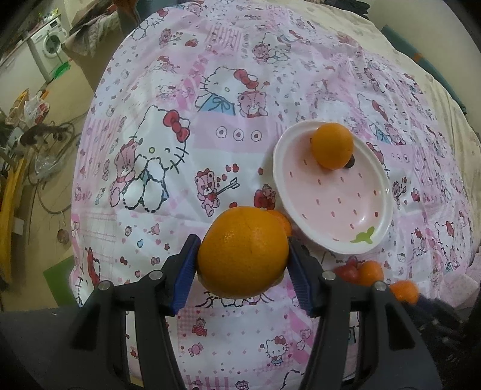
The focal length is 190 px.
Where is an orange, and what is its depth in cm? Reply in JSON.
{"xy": [243, 253], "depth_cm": 8.7}
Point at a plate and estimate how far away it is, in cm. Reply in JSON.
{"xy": [343, 209], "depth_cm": 22.6}
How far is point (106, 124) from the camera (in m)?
0.225
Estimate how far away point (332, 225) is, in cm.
21.3
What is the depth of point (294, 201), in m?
0.214
